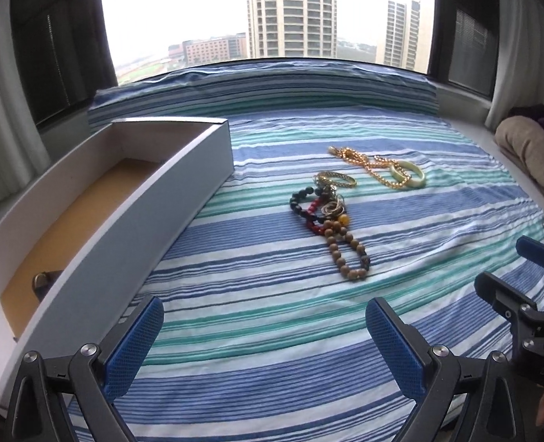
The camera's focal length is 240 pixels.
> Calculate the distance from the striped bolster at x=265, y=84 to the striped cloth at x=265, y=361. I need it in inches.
26.3 inches
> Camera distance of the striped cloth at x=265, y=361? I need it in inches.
8.2 inches
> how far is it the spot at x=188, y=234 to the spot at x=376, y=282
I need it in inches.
10.1 inches
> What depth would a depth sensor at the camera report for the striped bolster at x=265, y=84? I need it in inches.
24.2 inches
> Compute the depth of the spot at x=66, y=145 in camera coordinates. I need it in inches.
22.5 inches
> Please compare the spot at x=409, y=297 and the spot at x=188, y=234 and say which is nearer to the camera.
The spot at x=409, y=297
